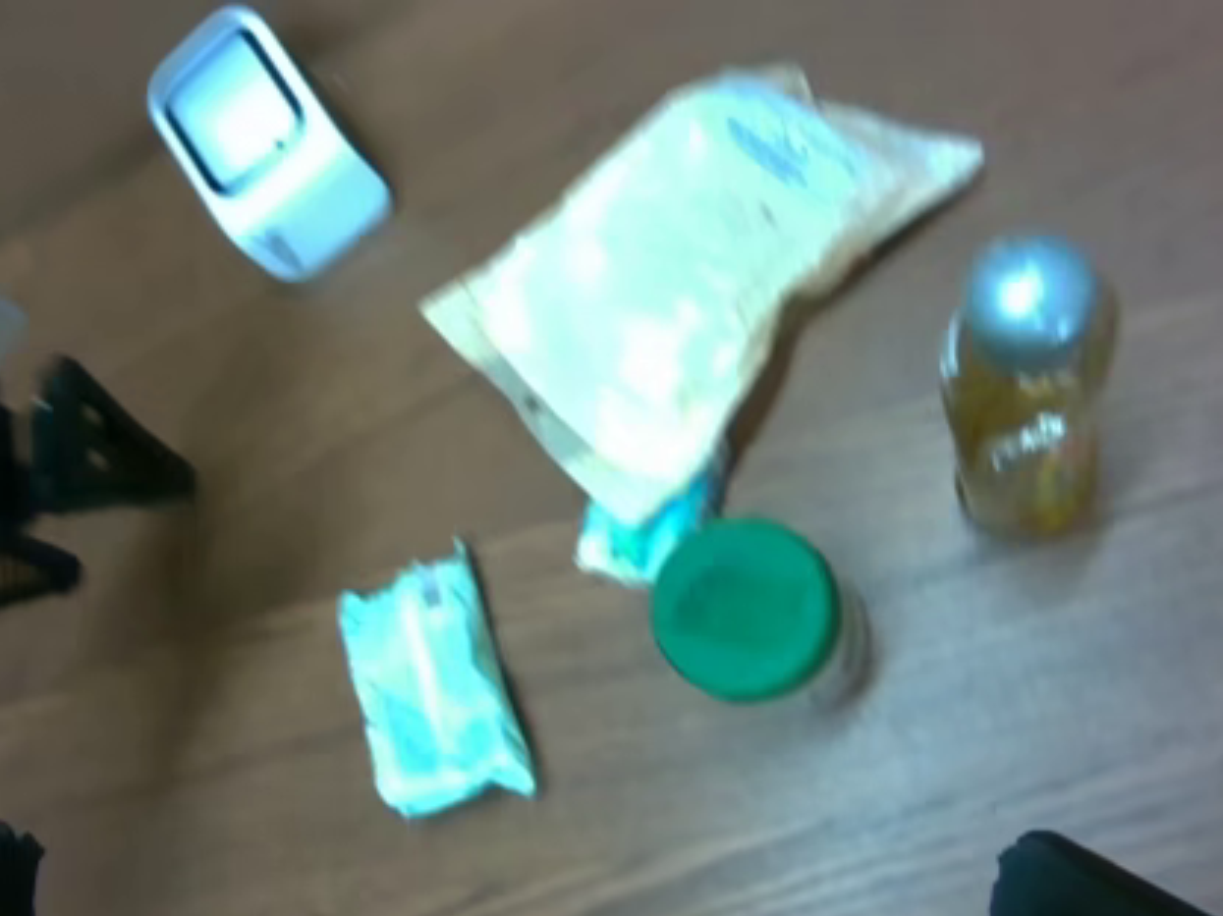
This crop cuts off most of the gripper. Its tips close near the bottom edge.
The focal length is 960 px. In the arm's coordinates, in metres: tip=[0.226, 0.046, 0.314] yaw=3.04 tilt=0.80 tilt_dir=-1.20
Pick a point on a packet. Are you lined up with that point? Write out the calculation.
Packet: at (761, 181)
Going straight down, the gripper lands at: (886, 810)
Error right in the picture ~ -0.026 m
Error up in the picture ~ 0.268 m
Picture right, in the arm's axes = (cos(yaw), sin(yaw)) = (cos(3.04), sin(3.04)) = (-0.995, 0.101)
Picture up, in the arm's axes = (-sin(yaw), cos(yaw)) = (-0.101, -0.995)
Move = error right * picture right + error up * picture up = -0.026 * (-0.995, 0.101) + 0.268 * (-0.101, -0.995) = (-0.001, -0.269) m
New position = tip + move = (0.226, 0.046) + (-0.001, -0.269) = (0.225, -0.223) m
Length of the move = sqrt((-0.001)**2 + (-0.269)**2) = 0.269 m
Lined up (within 0.02 m)? 0.269 >= 0.02, so no
